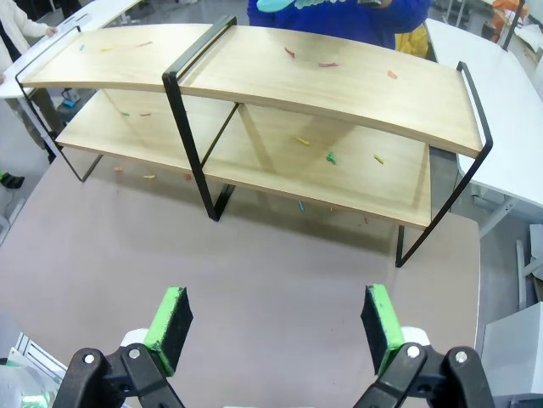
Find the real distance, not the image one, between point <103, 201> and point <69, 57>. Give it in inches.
14.2 inches
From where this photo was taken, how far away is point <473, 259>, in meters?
0.582 meters
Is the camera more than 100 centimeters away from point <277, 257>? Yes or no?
no
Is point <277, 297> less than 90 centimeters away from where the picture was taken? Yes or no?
yes
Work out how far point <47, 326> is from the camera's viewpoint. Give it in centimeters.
51.8 centimeters
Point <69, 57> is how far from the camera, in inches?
18.1 inches
